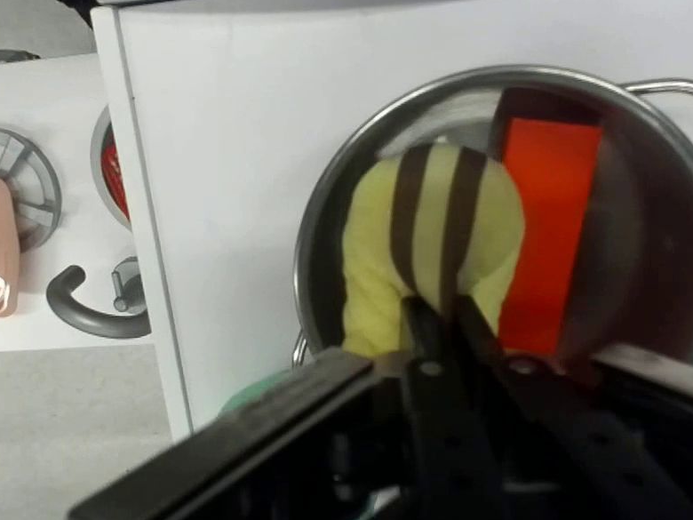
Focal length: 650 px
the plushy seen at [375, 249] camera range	17.4 cm
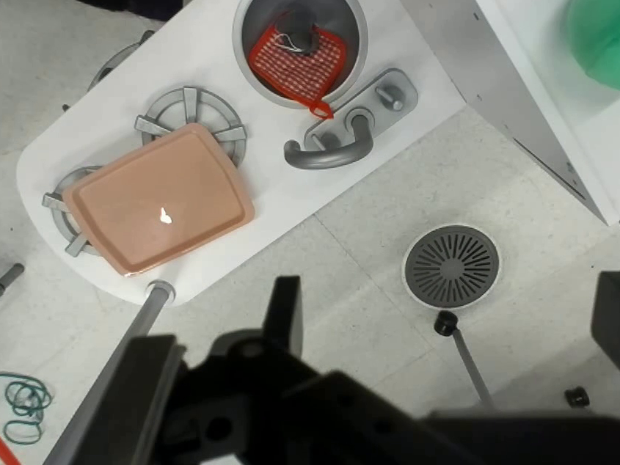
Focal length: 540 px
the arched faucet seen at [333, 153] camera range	54.3 cm
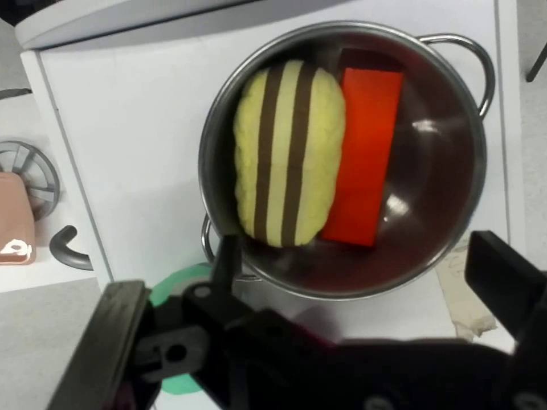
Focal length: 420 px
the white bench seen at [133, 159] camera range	24.7 cm
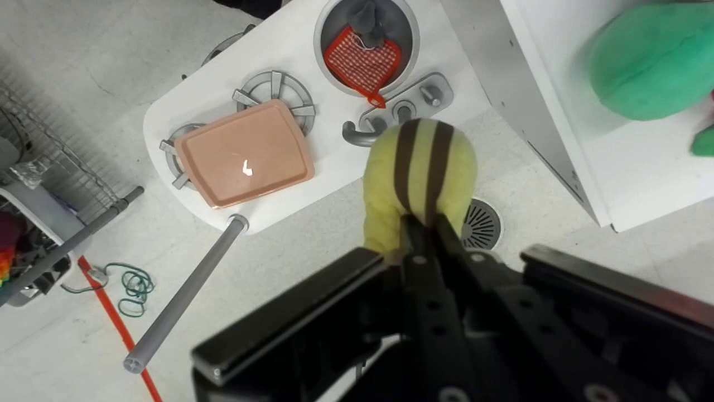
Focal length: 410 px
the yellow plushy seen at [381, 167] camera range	17.0 cm
